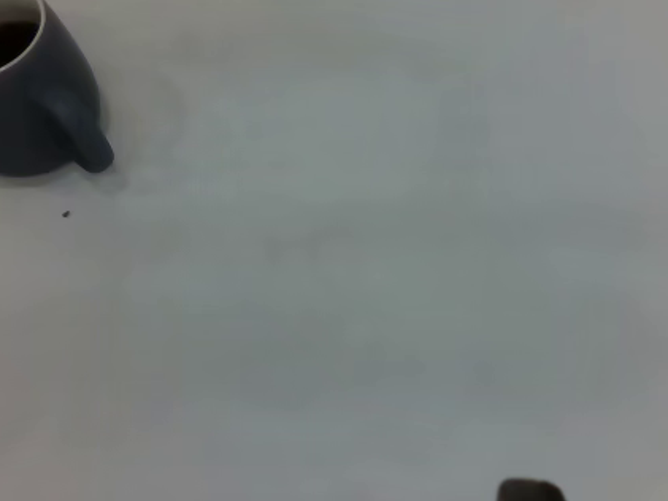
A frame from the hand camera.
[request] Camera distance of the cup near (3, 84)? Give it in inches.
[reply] The camera is 21.4 in from the cup near (3, 84).
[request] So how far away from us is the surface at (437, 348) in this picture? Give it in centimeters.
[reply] Maybe 52.4 cm.
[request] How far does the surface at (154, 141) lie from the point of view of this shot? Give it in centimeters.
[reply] The camera is 61.3 cm from the surface at (154, 141).
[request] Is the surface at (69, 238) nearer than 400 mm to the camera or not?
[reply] No
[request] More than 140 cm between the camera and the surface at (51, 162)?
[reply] No
